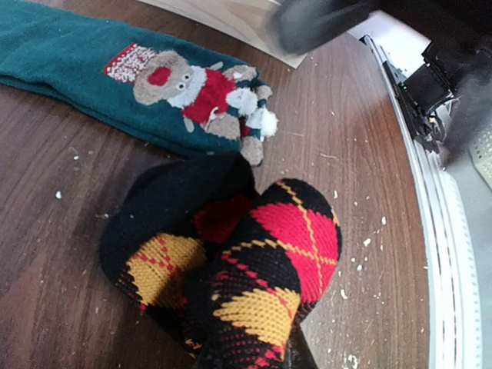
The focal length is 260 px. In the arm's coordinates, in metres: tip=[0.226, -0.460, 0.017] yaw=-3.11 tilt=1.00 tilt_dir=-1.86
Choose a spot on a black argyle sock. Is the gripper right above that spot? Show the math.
Black argyle sock: pixel (246, 269)
Spot straight below the gripper: (255, 323)
Gap right in the picture ≈ -0.015 m
Gap up in the picture ≈ 0.017 m
Picture right, in the arm's axes = (cos(yaw), sin(yaw)) = (cos(-3.11), sin(-3.11)) = (-1.000, -0.032)
Picture up, in the arm's axes = (-sin(yaw), cos(yaw)) = (0.032, -1.000)
Move = gap right × picture right + gap up × picture up = -0.015 × (-1.000, -0.032) + 0.017 × (0.032, -1.000) = (0.016, -0.017) m
Goal = tip + move = (0.226, -0.460) + (0.016, -0.017) = (0.242, -0.477) m
Distance to move = √(0.016² + (-0.017)²) = 0.023 m
Lined up (within 0.02 m)? 0.023 ≥ 0.02, so no
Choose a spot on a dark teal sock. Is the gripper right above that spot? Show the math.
Dark teal sock: pixel (93, 85)
Spot straight below the gripper: (255, 323)
Gap right in the picture ≈ -0.094 m
Gap up in the picture ≈ 0.107 m
Picture right, in the arm's axes = (cos(yaw), sin(yaw)) = (cos(-3.11), sin(-3.11)) = (-1.000, -0.032)
Picture up, in the arm's axes = (-sin(yaw), cos(yaw)) = (0.032, -1.000)
Move = gap right × picture right + gap up × picture up = -0.094 × (-1.000, -0.032) + 0.107 × (0.032, -1.000) = (0.097, -0.104) m
Goal = tip + move = (0.226, -0.460) + (0.097, -0.104) = (0.323, -0.564) m
Distance to move = √(0.097² + (-0.104)²) = 0.142 m
Lined up (within 0.02 m)? 0.142 ≥ 0.02, so no
